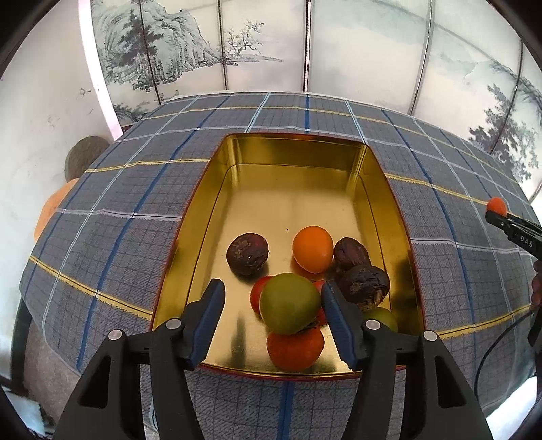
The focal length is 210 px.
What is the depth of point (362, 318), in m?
0.078
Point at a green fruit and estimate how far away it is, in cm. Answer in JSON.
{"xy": [290, 303], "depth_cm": 10.3}
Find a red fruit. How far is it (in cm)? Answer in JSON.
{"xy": [295, 348], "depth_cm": 11.3}
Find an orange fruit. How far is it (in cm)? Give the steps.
Position in the image: (312, 249)
Edges: (312, 225), (312, 273)
Size in pixels = 273 − 225 = 48 px
Real size ≈ 3.9 cm
Depth = focal length × real size / size in pixels = 210 × 3.9 / 48 = 17.1 cm
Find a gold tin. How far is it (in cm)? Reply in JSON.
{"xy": [294, 149], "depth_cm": 23.9}
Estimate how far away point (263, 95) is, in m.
0.463
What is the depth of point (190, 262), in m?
0.166
